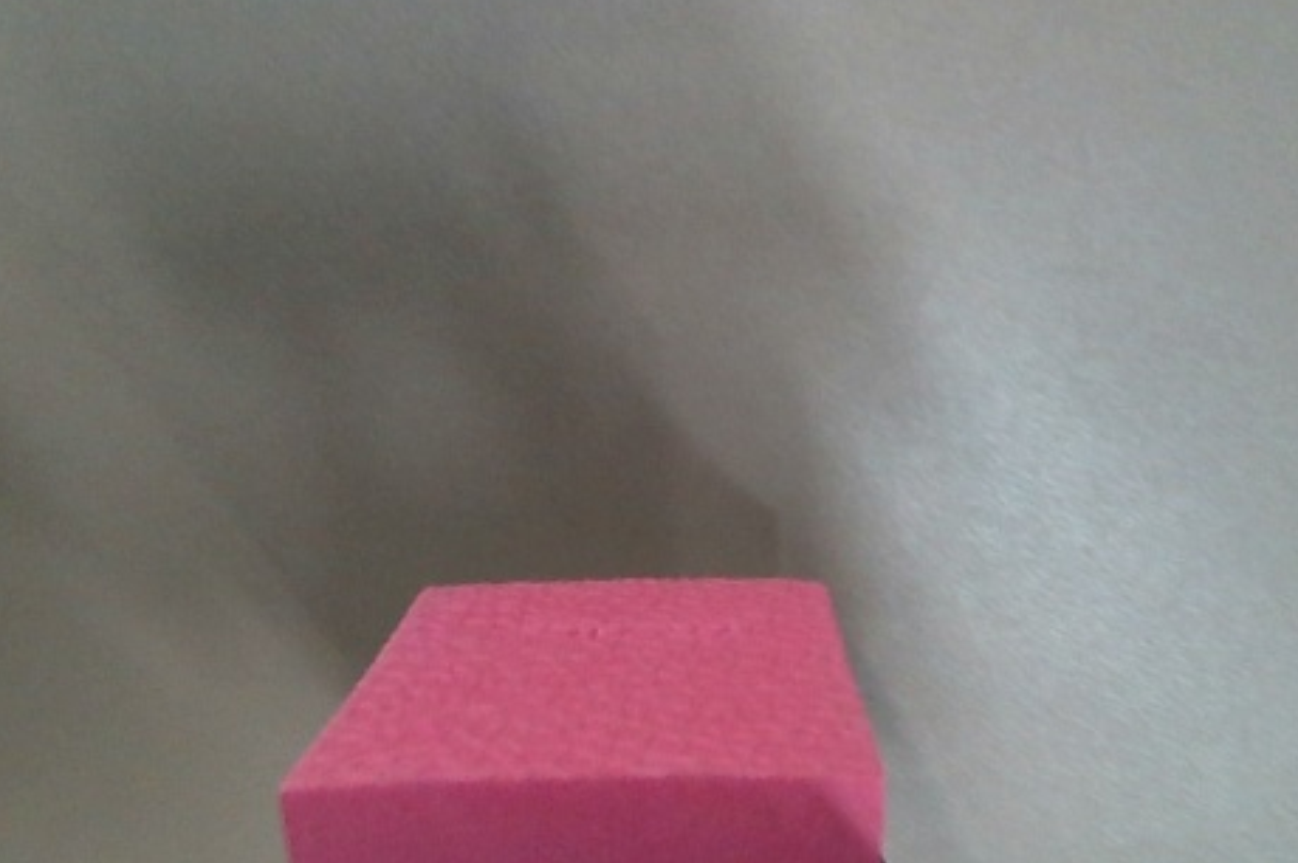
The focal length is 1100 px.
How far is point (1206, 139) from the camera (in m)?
0.178
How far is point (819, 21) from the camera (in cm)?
17.9
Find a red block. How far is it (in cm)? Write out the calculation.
Position in the image: (585, 822)
Opposite edges: (289, 836), (881, 836)
Span in pixels = 881 - 289 = 592 px
Real span ≈ 5.8 cm
Distance from the camera = focal length · real span / span in pixels = 1100 · 5.8 / 592 = 10.8 cm
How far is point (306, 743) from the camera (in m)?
0.200
